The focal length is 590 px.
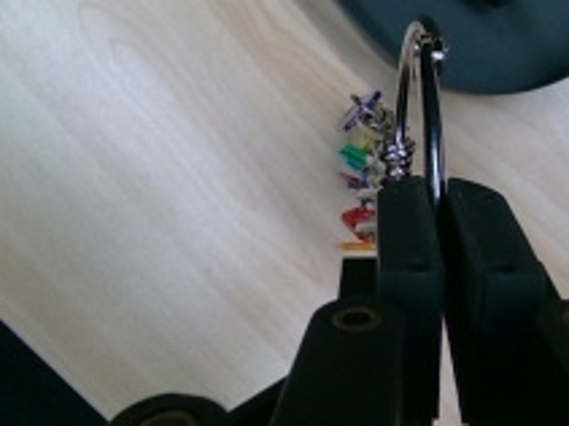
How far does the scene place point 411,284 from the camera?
0.078 metres

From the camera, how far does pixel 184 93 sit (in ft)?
0.970

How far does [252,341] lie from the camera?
31.3 centimetres

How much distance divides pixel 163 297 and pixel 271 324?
56 millimetres

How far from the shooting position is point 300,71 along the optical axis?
0.288 metres

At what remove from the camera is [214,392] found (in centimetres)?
32.0

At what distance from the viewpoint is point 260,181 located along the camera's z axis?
0.980 feet

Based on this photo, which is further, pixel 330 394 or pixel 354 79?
pixel 354 79

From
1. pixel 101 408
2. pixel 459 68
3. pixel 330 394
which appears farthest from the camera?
pixel 101 408

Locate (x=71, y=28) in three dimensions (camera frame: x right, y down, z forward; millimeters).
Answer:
(-98, -87, 296)

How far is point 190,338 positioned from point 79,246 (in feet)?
0.234

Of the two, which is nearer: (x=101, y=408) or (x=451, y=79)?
(x=451, y=79)

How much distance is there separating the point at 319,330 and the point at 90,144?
256 millimetres

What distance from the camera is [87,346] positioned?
1.058 feet

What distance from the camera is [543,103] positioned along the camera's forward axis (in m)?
0.277

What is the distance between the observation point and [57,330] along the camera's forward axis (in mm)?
323

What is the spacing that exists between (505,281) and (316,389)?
0.098 ft

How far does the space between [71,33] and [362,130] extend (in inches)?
5.71

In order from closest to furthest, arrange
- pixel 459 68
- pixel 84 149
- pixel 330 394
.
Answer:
1. pixel 330 394
2. pixel 459 68
3. pixel 84 149

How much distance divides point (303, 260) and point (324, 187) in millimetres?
39

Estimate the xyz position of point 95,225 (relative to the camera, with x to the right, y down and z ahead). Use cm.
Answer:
(-9.1, 0.6, 31.1)

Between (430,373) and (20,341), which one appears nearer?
(430,373)

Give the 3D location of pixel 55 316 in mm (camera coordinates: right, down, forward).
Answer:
(-114, 53, 322)
